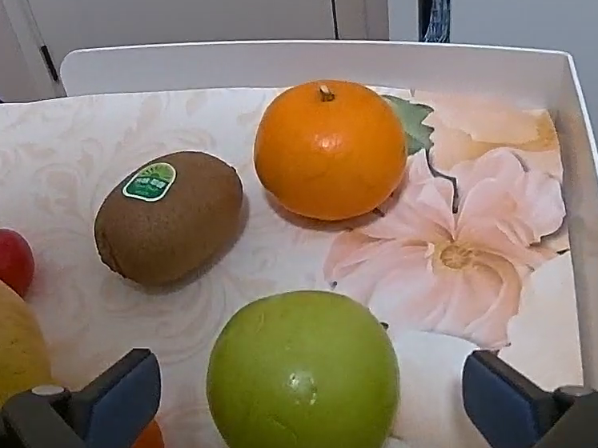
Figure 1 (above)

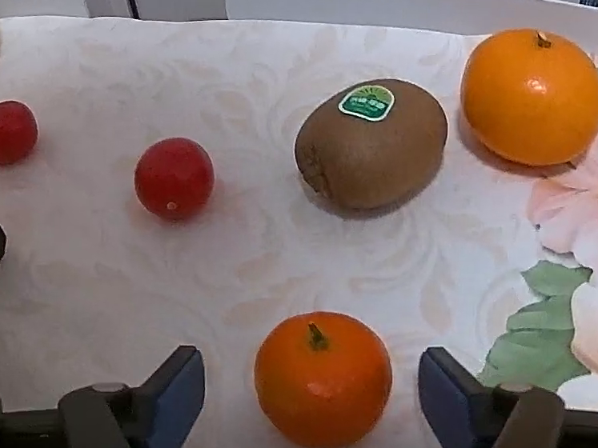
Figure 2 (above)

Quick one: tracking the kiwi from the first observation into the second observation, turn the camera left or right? right
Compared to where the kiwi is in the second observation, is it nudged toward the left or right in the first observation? left
